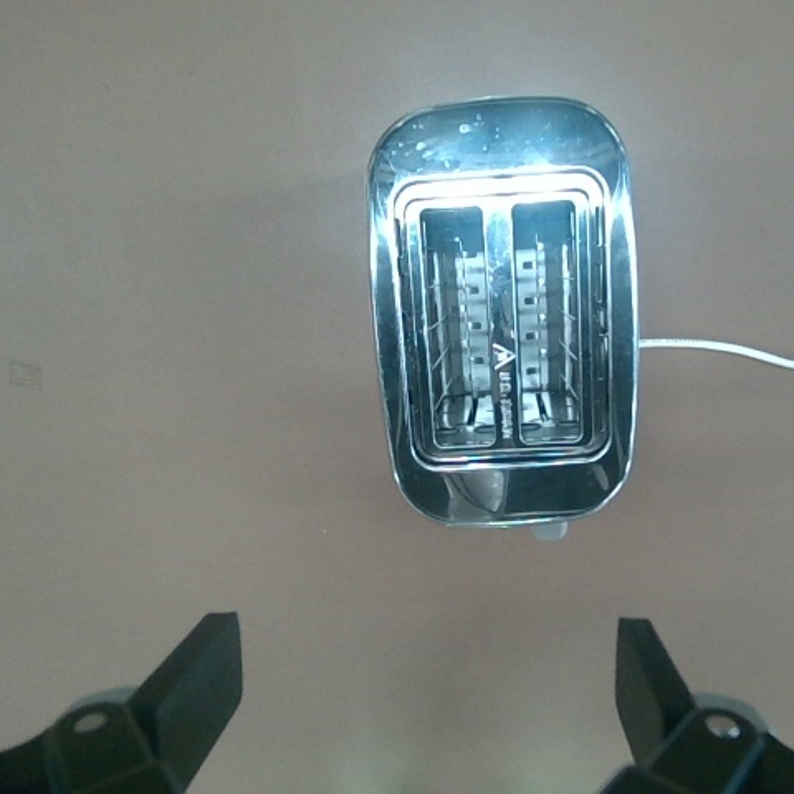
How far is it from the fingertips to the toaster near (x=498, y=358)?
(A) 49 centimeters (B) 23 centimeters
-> (B) 23 centimeters
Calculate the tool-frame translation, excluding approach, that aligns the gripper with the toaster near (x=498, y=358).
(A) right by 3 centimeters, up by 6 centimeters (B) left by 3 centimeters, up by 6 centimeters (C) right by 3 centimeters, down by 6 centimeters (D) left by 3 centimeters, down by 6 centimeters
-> (A) right by 3 centimeters, up by 6 centimeters
